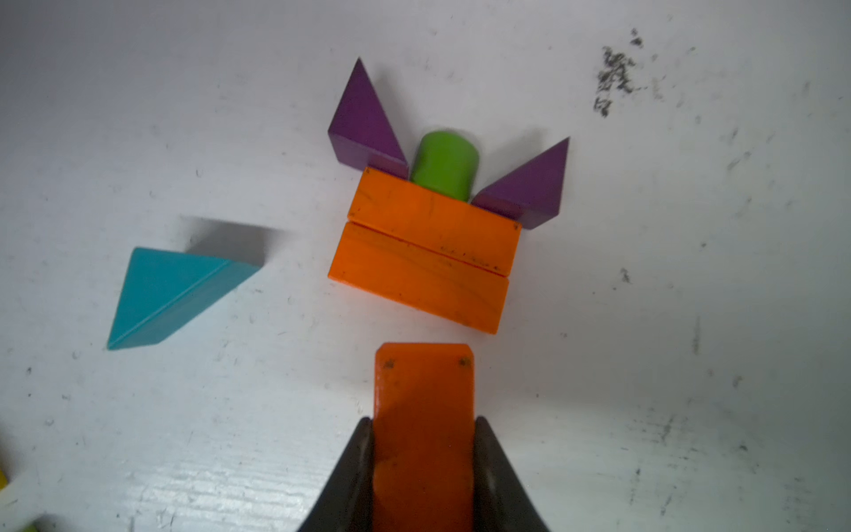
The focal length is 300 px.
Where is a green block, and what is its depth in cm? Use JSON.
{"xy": [443, 162], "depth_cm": 16.0}
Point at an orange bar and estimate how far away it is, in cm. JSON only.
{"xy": [423, 392], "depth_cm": 8.5}
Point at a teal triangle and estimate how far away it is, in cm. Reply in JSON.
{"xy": [170, 295], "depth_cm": 12.4}
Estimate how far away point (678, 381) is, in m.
0.174
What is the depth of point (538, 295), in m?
0.172
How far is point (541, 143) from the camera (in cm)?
18.6
